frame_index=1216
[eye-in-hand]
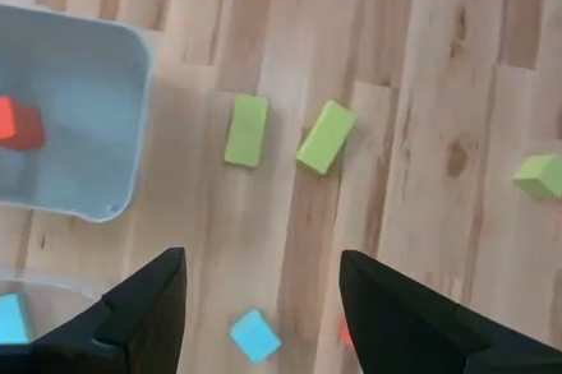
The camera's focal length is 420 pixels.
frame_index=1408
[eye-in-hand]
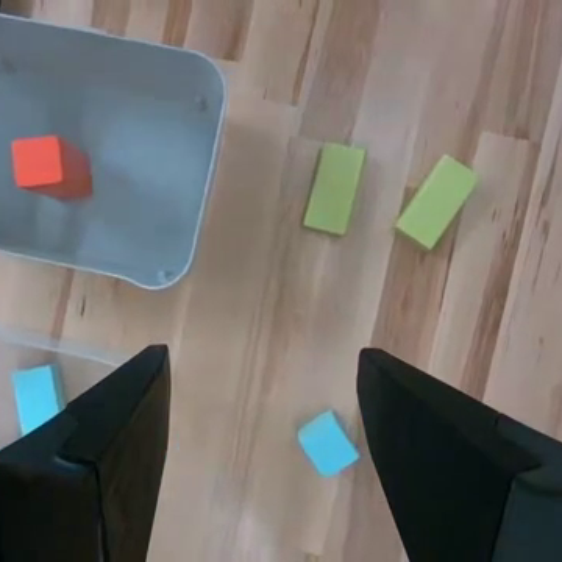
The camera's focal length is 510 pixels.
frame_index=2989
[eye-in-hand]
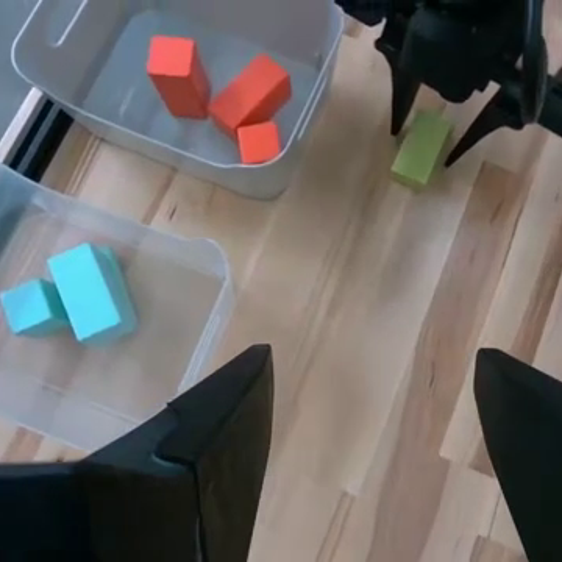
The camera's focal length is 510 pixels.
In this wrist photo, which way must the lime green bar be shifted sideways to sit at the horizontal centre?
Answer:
left
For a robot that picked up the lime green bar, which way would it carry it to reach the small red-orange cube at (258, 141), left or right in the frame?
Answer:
left
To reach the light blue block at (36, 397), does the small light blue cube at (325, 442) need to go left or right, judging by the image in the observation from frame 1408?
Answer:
left
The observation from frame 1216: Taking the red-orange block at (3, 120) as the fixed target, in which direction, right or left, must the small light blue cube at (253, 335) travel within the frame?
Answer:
left
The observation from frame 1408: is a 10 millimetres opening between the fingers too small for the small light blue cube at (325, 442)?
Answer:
yes
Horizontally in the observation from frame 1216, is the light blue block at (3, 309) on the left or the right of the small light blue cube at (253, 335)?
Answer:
left
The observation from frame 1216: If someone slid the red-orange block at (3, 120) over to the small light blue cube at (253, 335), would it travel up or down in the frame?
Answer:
down
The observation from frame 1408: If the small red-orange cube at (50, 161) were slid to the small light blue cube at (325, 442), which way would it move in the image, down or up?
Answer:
down
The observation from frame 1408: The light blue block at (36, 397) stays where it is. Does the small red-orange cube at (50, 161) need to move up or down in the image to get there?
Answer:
down
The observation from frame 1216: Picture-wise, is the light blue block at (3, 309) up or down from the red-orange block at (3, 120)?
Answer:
down
